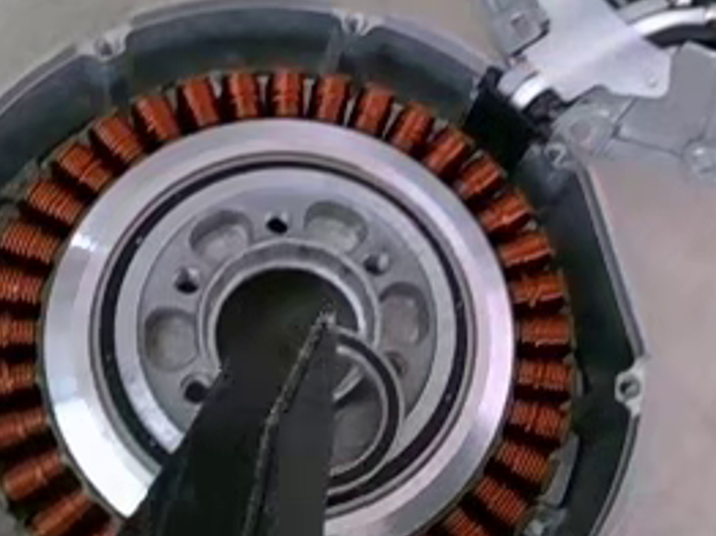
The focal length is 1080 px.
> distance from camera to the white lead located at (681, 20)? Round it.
about 14 centimetres
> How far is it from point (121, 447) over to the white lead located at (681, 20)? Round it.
about 9 centimetres
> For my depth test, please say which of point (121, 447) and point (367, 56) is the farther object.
point (367, 56)
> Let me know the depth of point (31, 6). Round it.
about 18 centimetres
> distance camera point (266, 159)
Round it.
about 15 centimetres
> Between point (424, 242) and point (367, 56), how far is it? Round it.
about 3 centimetres
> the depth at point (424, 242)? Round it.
about 14 centimetres
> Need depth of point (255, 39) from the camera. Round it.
about 15 centimetres
